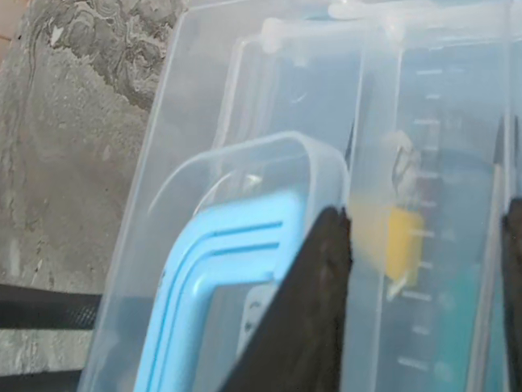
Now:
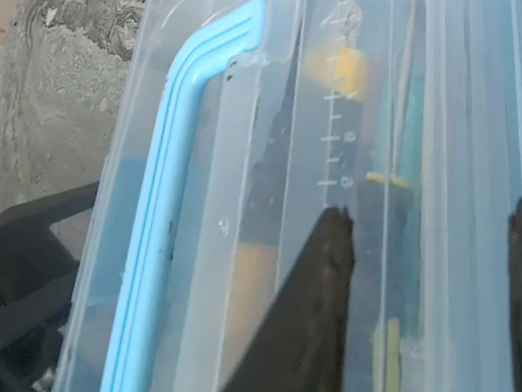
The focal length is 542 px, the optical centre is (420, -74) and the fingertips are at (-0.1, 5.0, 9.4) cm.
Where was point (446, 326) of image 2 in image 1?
out of view
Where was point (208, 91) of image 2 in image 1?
[216, 312]
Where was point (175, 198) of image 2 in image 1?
out of view
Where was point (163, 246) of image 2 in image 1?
out of view
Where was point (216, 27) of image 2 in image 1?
[232, 217]
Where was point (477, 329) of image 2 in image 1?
out of view
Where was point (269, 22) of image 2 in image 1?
[304, 237]
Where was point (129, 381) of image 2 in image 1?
out of view
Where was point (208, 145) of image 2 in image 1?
out of view
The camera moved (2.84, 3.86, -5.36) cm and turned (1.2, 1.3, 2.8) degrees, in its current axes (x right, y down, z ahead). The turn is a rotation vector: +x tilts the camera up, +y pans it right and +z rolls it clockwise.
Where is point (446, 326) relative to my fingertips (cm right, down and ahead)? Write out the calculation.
Same point in image 1: out of view, so can't triangulate
Estimated depth ≈ 9.3 cm
Right of the camera ≈ 0.5 cm
Down from the camera ≈ 6.4 cm
From the fingertips = (right, down, depth) - fingertips = (0.5, 6.4, 9.3) - (-0.1, 5.0, 9.4) = (0.6, 1.4, -0.1) cm
Would closing now pinch that exact spot? maybe
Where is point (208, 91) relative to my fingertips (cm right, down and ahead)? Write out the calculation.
Same point in image 1: (216, 312)
Lens distortion: small
Corrected for the turn = (216, 312) rotated by (-1.2, -1.3, -2.8) degrees = (218, 343)
Disparity in y = 343 - 91 = 252 px
Pixels from centre = 343 - (-74) = 417 px
Depth = (focal length * move down - pixels from centre * move ahead) / disparity = (542 * 3.86 - 417 * (-5.36)) / 252 = (2092.12 - (-2235.12)) / 252 = 4327.24 / 252 = 17.2 cm
Right of the camera ≈ -6.7 cm
Down from the camera ≈ 4.9 cm
From the fingertips = (right, down, depth) - fingertips = (-6.7, 4.9, 17.2) - (-0.1, 5.0, 9.4) = (-6.6, -0.1, 7.8) cm
Would closing now pinch that exact spot? no
